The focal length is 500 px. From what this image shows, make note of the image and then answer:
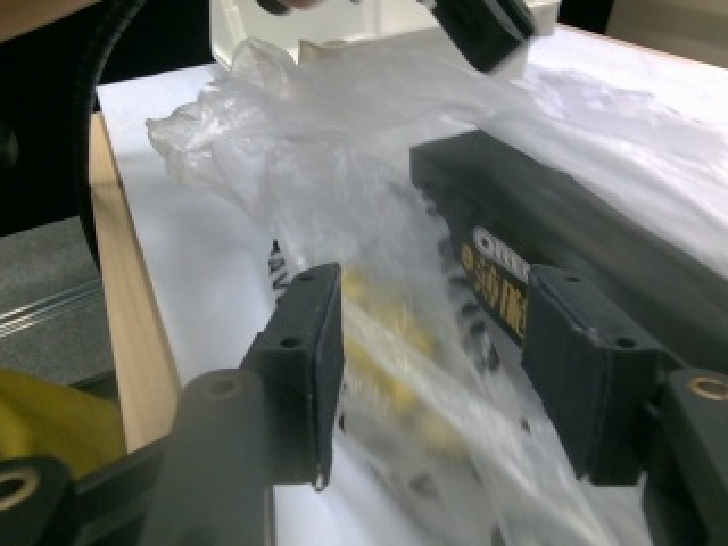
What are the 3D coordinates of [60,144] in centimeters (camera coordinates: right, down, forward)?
(-83.2, -35.4, 139.7)

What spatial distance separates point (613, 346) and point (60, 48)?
4.953 feet

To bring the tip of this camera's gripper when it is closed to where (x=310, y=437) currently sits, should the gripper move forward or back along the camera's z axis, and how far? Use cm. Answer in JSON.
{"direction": "back", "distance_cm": 3.6}

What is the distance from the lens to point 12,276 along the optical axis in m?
1.49

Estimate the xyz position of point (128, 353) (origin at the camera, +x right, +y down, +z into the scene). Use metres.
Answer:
(-0.115, 0.040, 0.249)

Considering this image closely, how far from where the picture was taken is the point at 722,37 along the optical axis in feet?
4.25

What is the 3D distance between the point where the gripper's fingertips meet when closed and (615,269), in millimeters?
77

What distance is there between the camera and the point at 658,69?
0.44 metres

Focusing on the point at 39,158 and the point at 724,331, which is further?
the point at 39,158

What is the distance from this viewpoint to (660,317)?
5.33 inches

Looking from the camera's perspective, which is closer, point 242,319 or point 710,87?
point 242,319

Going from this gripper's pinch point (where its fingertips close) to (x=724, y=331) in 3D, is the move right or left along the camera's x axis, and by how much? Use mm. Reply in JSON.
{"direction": "right", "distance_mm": 80}

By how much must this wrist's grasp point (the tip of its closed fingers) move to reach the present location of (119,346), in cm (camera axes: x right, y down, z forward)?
(-13.7, 3.1, 14.1)

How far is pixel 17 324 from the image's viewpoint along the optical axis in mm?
1339

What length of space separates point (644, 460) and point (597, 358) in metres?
0.02

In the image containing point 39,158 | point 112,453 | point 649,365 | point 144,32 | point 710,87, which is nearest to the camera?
point 649,365

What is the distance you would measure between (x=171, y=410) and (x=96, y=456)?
11.0 centimetres

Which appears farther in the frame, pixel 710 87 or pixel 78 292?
pixel 78 292

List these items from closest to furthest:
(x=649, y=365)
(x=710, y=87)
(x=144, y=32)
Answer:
(x=649, y=365)
(x=710, y=87)
(x=144, y=32)

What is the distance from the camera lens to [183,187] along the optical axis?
350 mm

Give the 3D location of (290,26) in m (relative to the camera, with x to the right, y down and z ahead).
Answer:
(-0.081, -0.272, 0.548)

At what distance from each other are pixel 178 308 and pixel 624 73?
43.2cm

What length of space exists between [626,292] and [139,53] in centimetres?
126.9

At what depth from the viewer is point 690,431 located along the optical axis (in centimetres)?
5.7

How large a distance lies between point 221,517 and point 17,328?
61.56 inches

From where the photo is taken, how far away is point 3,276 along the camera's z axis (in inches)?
58.90

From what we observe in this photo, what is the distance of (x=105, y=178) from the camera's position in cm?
39.6
